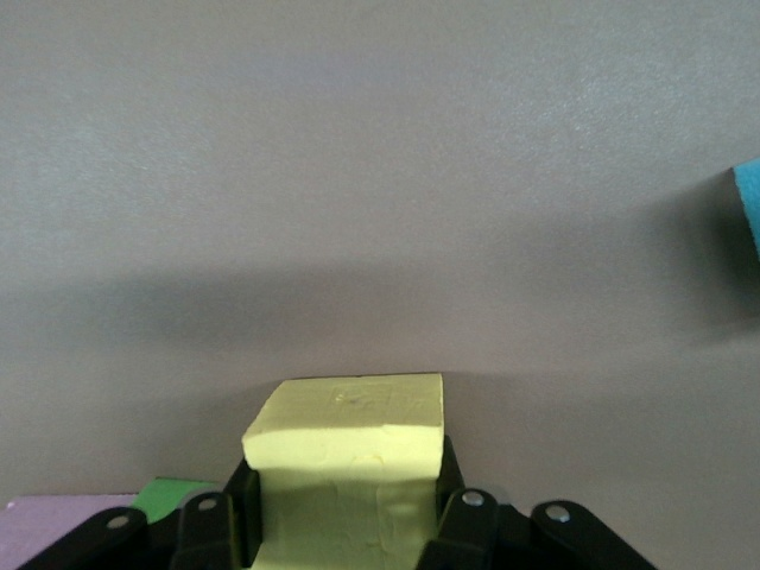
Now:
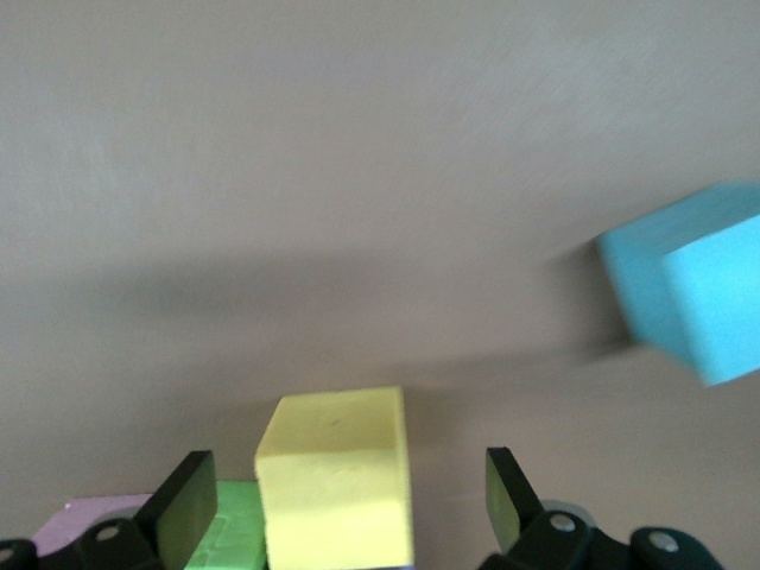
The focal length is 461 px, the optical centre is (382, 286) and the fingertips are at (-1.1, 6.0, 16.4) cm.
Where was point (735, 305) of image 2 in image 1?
out of view
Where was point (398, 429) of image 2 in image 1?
[441, 409]
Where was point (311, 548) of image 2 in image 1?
out of view
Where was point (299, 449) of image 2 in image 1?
[304, 425]
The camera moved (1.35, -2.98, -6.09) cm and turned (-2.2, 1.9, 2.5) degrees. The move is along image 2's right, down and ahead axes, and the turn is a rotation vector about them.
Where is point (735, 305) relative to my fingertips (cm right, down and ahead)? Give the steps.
Same point in image 1: out of view, so can't triangulate
Depth ≈ 17.7 cm
Right of the camera = (x - centre x) * depth / focal length = (735 - 382) * 17.7 / 461 = 13.6 cm
Down from the camera = (y - centre y) * depth / focal length = (305 - 286) * 17.7 / 461 = 0.7 cm
Offset = (right, down, depth) - fingertips = (13.6, 0.7, 17.7) - (-1.1, 6.0, 16.4) = (14.7, -5.3, 1.3) cm
Would closing now pinch that exact spot? no
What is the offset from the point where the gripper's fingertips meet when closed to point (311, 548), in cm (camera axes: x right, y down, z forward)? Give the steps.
Same point in image 1: out of view, so can't triangulate
Depth ≈ 19.0 cm
Right of the camera = (x - centre x) * depth / focal length = (311 - 382) * 19.0 / 461 = -2.9 cm
Down from the camera = (y - centre y) * depth / focal length = (548 - 286) * 19.0 / 461 = 10.8 cm
Offset = (right, down, depth) - fingertips = (-2.9, 10.8, 19.0) - (-1.1, 6.0, 16.4) = (-1.8, 4.8, 2.6) cm
Would closing now pinch that exact spot? no
